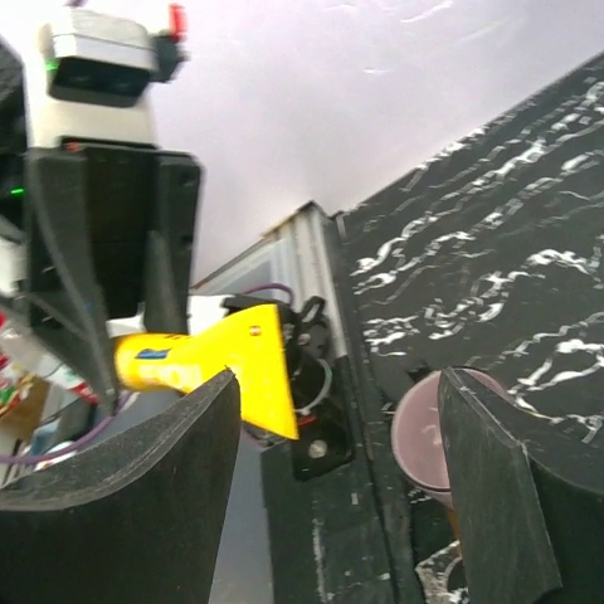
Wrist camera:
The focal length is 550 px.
How far forward until the jaws are level with the yellow tube (m)? Format: JSON
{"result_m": 0.039}
The yellow tube: left or right of the hand? Format: JSON
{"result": "left"}
